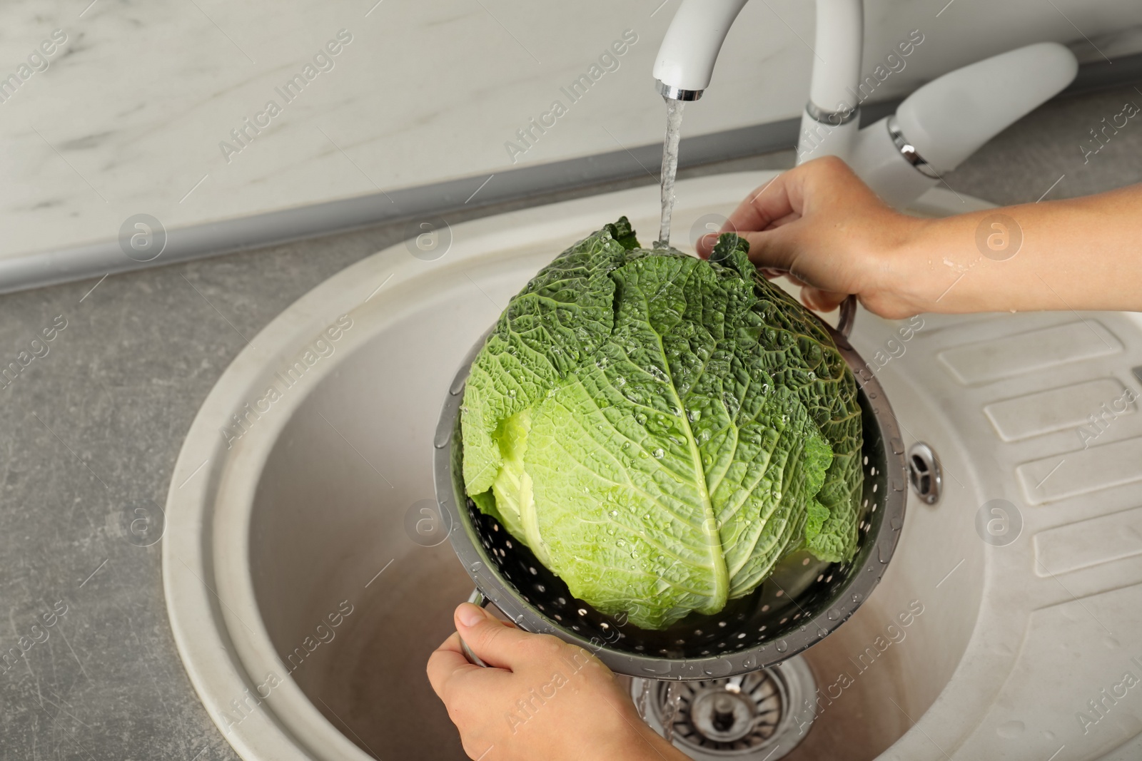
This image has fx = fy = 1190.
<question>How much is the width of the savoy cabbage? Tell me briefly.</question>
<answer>0.201 meters</answer>
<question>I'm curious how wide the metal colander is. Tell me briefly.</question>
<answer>Just about 0.222 meters.</answer>
